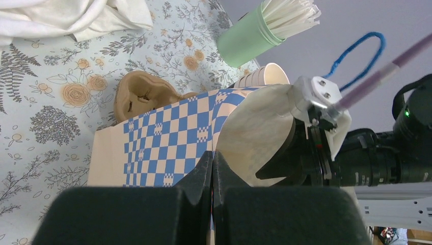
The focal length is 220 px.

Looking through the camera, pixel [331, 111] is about 18.6 cm away.
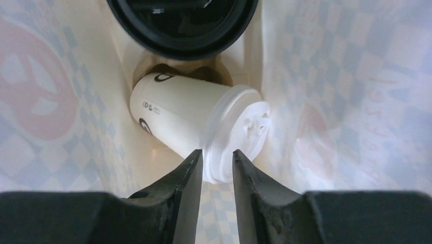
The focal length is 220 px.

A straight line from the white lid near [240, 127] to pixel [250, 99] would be 2.4 cm long.
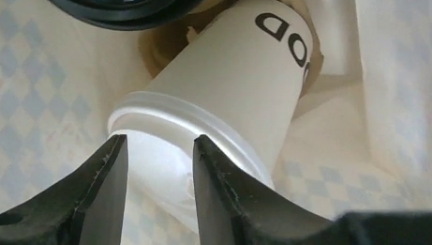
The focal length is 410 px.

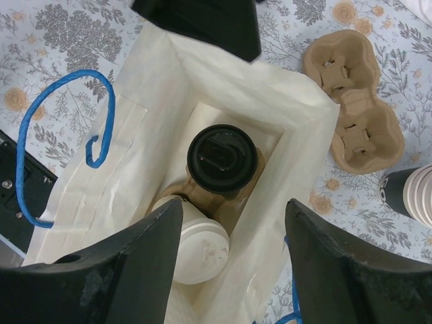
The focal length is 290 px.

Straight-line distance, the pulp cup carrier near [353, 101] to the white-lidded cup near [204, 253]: 30.4 cm.
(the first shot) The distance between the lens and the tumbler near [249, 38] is 53.7 cm.
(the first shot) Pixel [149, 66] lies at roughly 45.4 cm from the camera.
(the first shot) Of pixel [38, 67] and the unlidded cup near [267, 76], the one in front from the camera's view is pixel [38, 67].
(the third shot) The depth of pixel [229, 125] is 17.8 cm.
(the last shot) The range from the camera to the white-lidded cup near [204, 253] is 36.3 cm.
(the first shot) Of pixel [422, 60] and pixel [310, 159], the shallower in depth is pixel [310, 159].
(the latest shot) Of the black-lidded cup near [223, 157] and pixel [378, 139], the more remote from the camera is pixel [378, 139].
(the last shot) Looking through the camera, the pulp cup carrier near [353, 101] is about 42.1 cm away.
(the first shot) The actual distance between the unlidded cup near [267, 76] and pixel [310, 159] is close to 25.3 cm.
